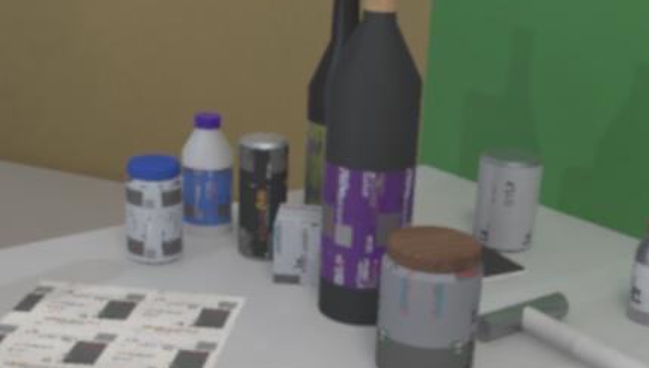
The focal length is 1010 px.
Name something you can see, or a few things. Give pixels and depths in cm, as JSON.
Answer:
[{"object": "can", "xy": [507, 199], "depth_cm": 115.7}, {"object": "jar", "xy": [155, 209], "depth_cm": 107.1}]

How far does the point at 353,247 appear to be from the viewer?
3.108 ft

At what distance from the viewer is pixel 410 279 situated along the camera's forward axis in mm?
821

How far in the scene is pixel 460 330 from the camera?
0.836 m

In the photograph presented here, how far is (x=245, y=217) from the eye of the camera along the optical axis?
110.8 cm

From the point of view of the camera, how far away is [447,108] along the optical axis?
1.469m

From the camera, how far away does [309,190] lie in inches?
44.69

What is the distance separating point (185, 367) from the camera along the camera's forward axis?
87.6 centimetres

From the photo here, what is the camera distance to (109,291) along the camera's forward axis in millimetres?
1024
